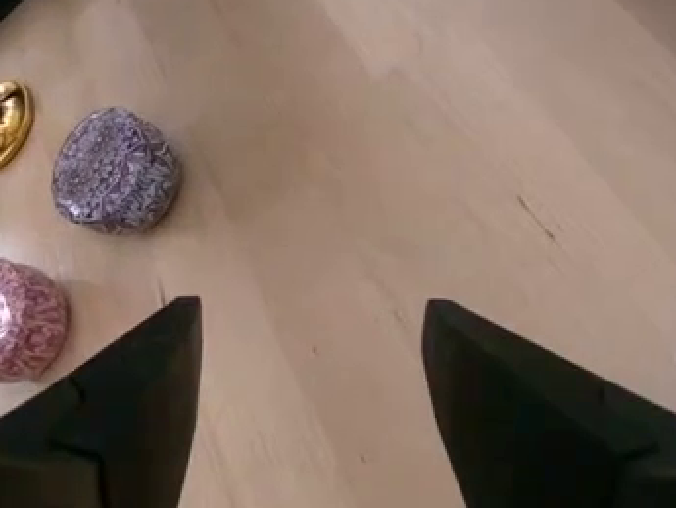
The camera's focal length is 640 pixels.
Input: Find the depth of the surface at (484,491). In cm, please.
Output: 8.9
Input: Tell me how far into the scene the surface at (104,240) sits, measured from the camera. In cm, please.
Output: 33.6
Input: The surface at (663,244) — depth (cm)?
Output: 23.1
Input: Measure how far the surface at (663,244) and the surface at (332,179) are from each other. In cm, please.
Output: 13.1
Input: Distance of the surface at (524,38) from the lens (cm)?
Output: 27.0
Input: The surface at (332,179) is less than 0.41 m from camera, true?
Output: Yes
